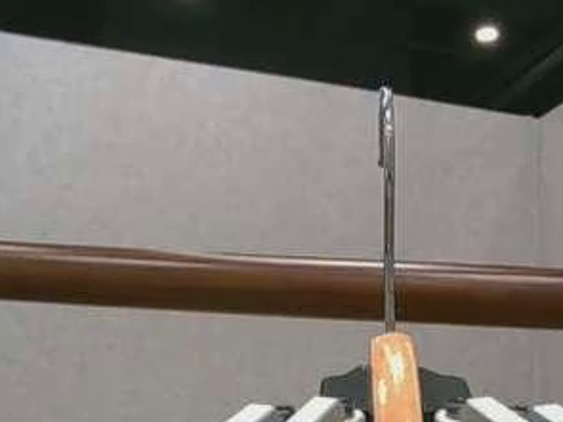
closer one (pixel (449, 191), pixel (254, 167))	Pixel (449, 191).
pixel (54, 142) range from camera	1.66 meters.
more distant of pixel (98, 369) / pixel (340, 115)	Pixel (340, 115).
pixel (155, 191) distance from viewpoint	1.68 meters.
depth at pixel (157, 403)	1.48 meters.
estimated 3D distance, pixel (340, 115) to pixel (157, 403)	0.87 meters.
